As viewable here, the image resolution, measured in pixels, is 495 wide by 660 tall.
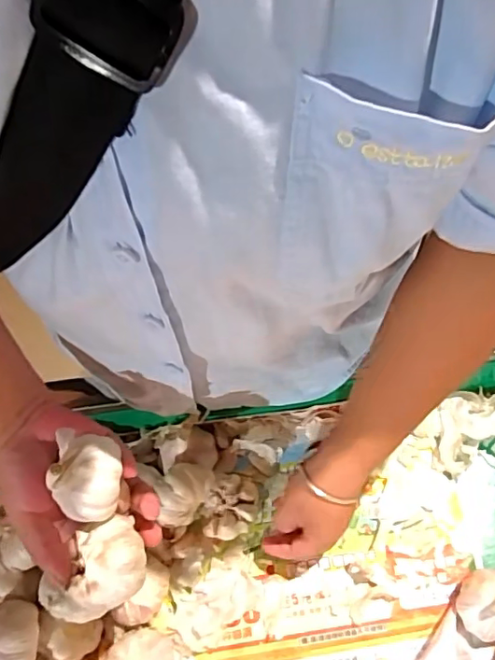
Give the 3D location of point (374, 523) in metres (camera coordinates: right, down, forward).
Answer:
(0.117, 0.179, 0.476)

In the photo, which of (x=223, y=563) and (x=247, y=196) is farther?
(x=223, y=563)

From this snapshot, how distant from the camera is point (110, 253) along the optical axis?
0.808ft

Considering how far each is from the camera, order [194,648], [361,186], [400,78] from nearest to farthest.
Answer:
1. [400,78]
2. [361,186]
3. [194,648]

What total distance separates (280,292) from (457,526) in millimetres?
335

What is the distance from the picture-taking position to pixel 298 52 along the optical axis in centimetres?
17.1

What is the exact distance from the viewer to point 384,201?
0.198 meters

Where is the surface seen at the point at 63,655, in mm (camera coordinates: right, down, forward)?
(-143, 257, 420)

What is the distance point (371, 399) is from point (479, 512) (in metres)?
0.201

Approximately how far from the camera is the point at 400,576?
0.451 m

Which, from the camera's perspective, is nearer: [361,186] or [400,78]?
[400,78]

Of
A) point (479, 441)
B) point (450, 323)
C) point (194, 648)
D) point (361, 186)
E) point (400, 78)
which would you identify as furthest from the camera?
point (479, 441)

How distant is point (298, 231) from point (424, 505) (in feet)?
1.198

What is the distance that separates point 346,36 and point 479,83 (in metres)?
0.046

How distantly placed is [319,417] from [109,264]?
31.0 cm

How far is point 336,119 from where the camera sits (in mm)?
178

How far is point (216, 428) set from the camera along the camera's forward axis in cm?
52.3

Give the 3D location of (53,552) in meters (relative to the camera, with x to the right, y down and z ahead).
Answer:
(-0.118, 0.138, 0.336)

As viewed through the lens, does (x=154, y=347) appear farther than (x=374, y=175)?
Yes

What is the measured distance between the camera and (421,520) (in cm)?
47.3

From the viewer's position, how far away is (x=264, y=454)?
49.2cm

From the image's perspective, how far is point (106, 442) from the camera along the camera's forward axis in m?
0.352

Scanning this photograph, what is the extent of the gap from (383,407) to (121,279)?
197 millimetres
